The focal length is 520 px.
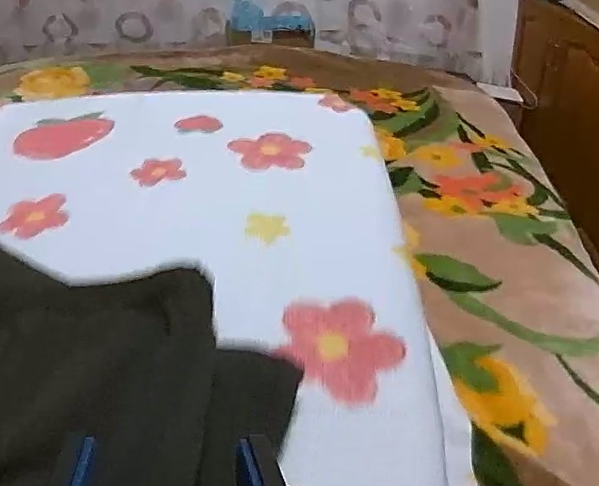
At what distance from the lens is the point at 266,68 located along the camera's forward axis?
4.359ft

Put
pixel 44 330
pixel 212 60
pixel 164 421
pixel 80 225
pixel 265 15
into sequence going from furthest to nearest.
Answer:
pixel 265 15 > pixel 212 60 > pixel 80 225 > pixel 44 330 > pixel 164 421

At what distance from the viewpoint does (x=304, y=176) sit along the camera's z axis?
0.309 meters

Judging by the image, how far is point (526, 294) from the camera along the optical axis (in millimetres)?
643

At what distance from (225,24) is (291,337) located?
6.493 ft

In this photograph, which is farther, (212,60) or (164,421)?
(212,60)

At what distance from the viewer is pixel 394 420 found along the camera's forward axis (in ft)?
0.579

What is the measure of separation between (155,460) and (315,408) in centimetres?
6.1

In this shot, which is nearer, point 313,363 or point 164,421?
point 164,421

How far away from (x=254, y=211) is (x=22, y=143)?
0.208 metres

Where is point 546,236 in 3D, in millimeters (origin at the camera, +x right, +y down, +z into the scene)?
(386, -24, 766)

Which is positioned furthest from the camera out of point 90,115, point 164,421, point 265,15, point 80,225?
point 265,15

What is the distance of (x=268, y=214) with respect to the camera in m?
0.275

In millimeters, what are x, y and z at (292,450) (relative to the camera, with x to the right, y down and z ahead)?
(0, 67, 165)

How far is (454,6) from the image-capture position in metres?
1.830

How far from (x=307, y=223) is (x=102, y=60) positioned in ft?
4.400

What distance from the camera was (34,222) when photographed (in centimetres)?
27.1

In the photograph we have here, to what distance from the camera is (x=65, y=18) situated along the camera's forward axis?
6.294 feet

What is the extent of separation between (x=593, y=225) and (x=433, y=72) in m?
0.631

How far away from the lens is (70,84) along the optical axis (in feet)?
4.022

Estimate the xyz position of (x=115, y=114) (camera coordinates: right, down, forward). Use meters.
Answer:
(-0.138, -0.104, 0.395)

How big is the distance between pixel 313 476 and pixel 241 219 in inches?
5.76
